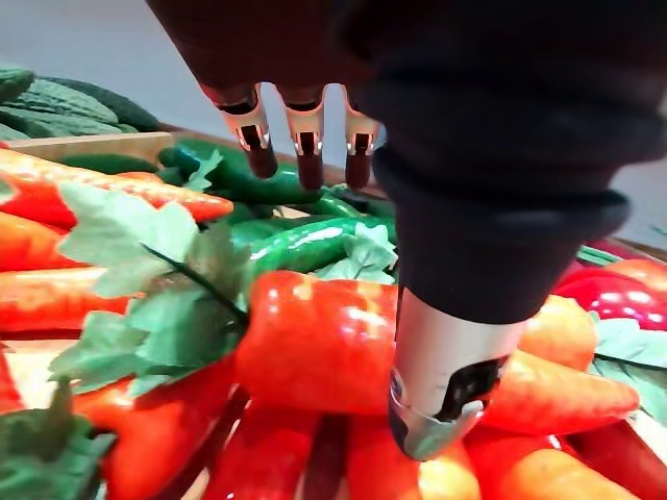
What's the camera depth reading for the spot at pixel (14, 103)? [cm] 34.9 cm.
The spot at pixel (217, 45) closer than the spot at pixel (227, 376)? Answer yes or no. Yes.
How much farther than the spot at pixel (511, 51) is the spot at pixel (282, 74) from the camera? [cm] 3.7 cm.
Give me the depth of the spot at pixel (208, 279). [cm] 10.5 cm.
